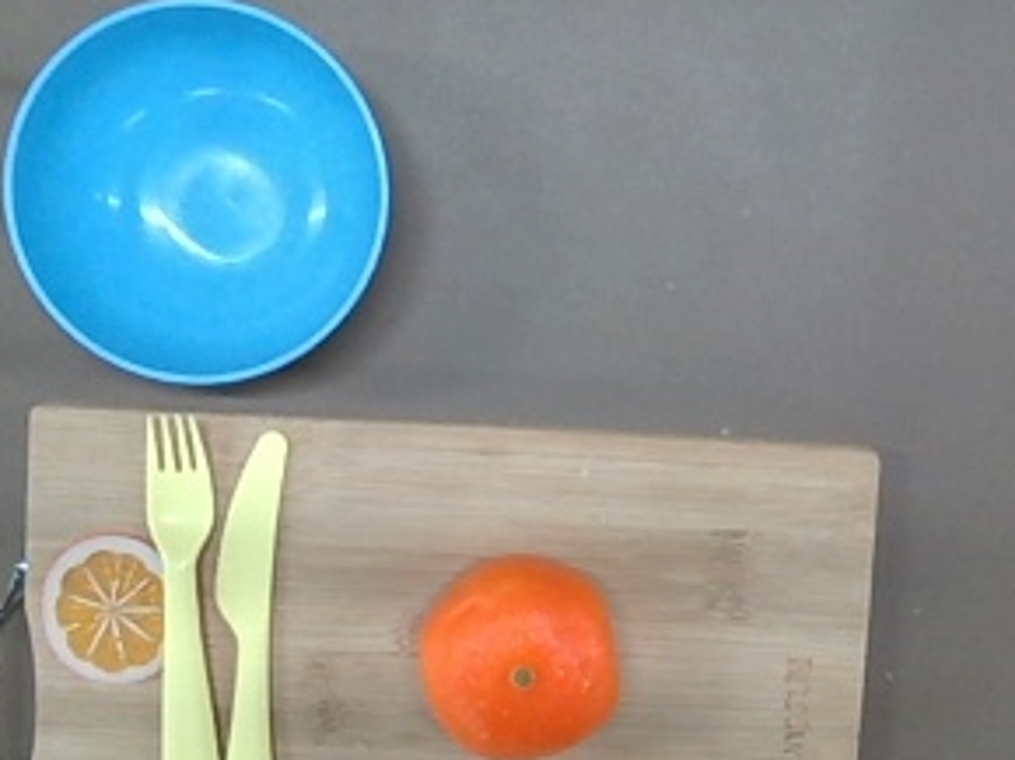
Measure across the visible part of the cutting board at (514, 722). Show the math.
Physical span ≈ 32.0 cm
Edge pixels: (36, 700), (854, 739)
Span in pixels = √((854 - 36)² + (739 - 700)²) = 819 px
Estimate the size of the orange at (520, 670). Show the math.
Physical span ≈ 7.1 cm
Edge pixels: (498, 557), (537, 753)
Span in pixels = √((537 - 498)² + (753 - 557)²) = 200 px
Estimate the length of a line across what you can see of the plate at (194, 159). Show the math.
Physical span ≈ 13.2 cm
Edge pixels: (5, 190), (386, 190)
Span in pixels = 386 - 5 = 381 px
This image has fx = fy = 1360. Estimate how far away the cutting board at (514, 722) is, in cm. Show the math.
Distance = focal length × physical span / span in pixels = 1360 × 32.0 / 819 = 53.1 cm
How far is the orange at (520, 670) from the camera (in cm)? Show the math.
Distance = focal length × physical span / span in pixels = 1360 × 7.1 / 200 = 48.3 cm
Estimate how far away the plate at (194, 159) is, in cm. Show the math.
Distance = focal length × physical span / span in pixels = 1360 × 13.2 / 381 = 47.1 cm
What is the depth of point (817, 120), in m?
0.53
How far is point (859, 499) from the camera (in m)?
0.53
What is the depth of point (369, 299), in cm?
53.1
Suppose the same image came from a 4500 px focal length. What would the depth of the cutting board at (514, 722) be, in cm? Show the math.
Distance = focal length × physical span / span in pixels = 4500 × 32.0 / 819 = 175.8 cm
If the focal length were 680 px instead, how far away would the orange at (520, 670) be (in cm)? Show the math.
Distance = focal length × physical span / span in pixels = 680 × 7.1 / 200 = 24.1 cm
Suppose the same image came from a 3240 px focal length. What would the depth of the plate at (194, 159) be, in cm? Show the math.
Distance = focal length × physical span / span in pixels = 3240 × 13.2 / 381 = 112.3 cm
